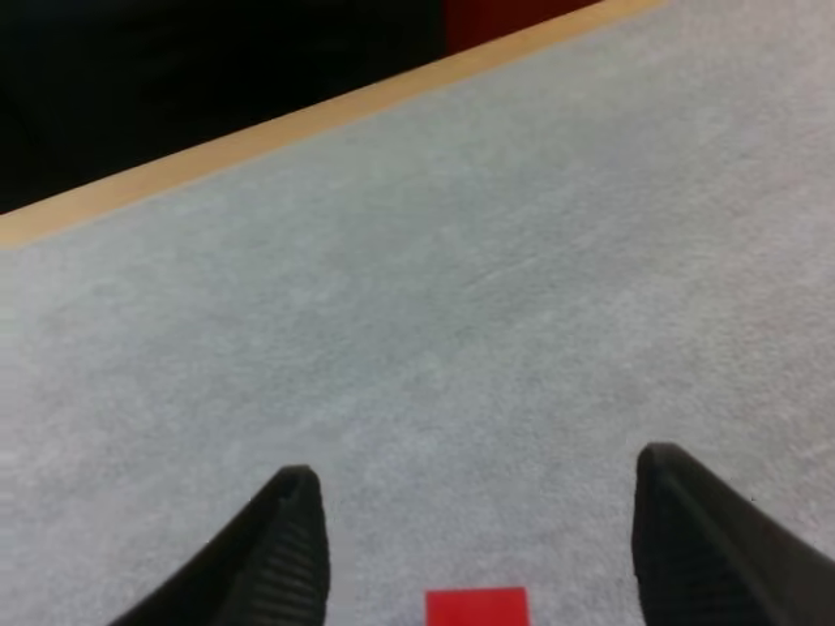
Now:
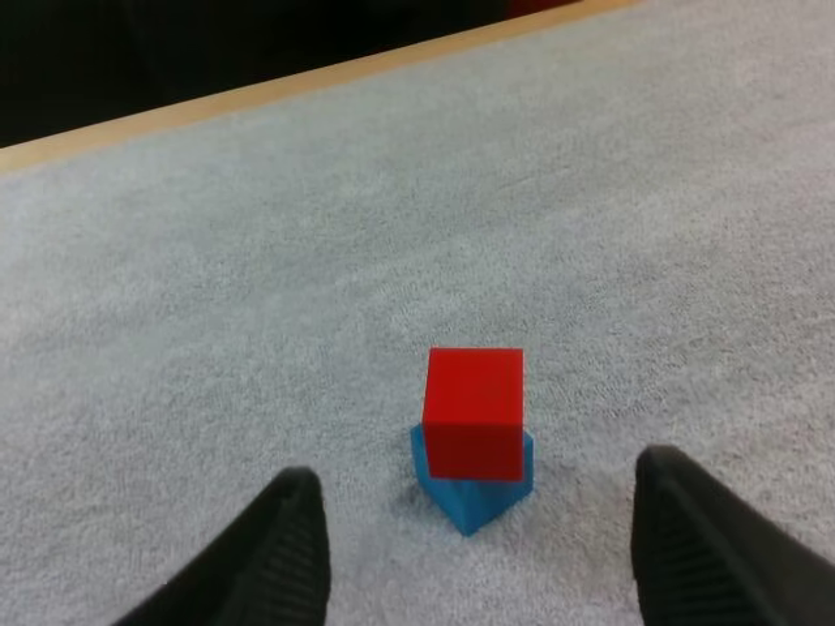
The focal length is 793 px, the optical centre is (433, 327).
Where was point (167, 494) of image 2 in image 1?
out of view
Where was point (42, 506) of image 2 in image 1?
out of view
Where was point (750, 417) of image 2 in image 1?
out of view
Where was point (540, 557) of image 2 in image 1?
out of view
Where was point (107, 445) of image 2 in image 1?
out of view
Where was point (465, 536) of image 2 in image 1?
out of view
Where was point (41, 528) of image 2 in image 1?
out of view
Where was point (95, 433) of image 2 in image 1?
out of view
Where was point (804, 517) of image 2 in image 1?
out of view
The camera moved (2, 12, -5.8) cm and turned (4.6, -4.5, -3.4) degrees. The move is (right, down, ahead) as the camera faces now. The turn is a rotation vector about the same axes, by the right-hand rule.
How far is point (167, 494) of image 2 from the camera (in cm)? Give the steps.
In image 1: out of view, so can't triangulate
Estimated depth ≈ 24.2 cm
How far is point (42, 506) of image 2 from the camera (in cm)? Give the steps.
In image 1: out of view, so can't triangulate
Estimated depth ≈ 24.3 cm
